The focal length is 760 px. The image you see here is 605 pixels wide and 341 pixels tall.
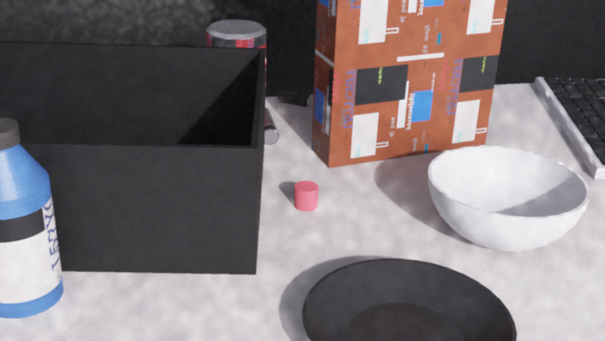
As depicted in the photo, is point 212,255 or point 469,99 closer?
point 212,255

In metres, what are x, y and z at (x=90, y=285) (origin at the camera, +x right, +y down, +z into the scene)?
(-0.177, 0.096, 0.633)

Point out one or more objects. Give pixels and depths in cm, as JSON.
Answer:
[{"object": "plug", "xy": [295, 98], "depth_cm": 100.0}, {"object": "bowl", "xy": [506, 194], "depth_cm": 76.8}, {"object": "cap", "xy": [306, 195], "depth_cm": 74.7}]

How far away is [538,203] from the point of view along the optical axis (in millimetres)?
750

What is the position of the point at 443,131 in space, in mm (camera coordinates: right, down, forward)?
(164, -45, 880)

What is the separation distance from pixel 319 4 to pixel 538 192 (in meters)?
0.30

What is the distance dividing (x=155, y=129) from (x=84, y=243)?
0.26m

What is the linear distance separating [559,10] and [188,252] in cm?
99.9

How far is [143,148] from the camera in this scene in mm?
598

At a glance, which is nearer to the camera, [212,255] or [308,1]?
[212,255]

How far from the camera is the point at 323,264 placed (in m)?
0.67

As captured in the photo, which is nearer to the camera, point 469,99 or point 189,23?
point 469,99

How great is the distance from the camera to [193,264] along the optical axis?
0.65m

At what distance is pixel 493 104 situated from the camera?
103.3 centimetres

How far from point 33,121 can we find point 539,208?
55.9 centimetres

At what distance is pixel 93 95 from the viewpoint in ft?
2.78

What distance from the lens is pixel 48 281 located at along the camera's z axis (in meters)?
0.59

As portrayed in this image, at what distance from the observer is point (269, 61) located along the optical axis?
1299 mm
